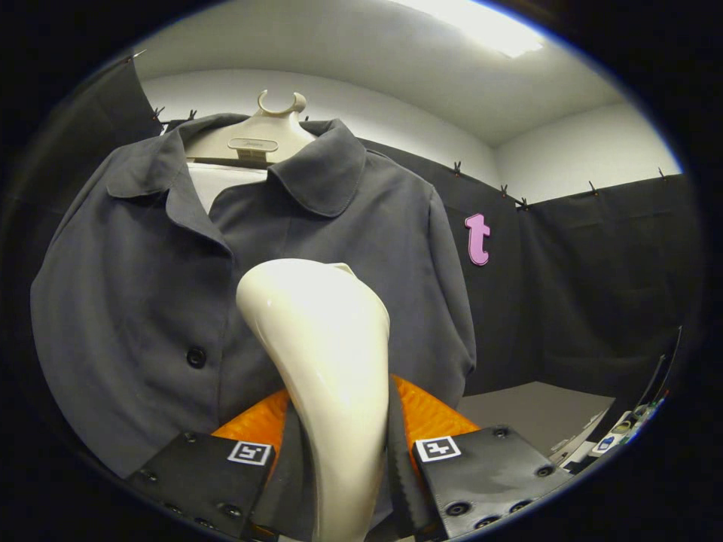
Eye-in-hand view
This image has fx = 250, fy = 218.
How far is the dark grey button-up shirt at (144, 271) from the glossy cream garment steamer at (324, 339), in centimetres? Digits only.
15.3

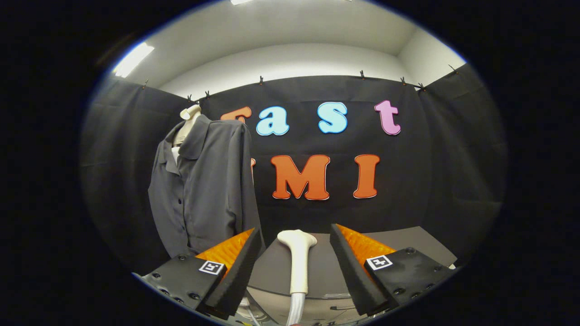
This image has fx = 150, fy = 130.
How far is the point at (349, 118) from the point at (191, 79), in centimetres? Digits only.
223.3

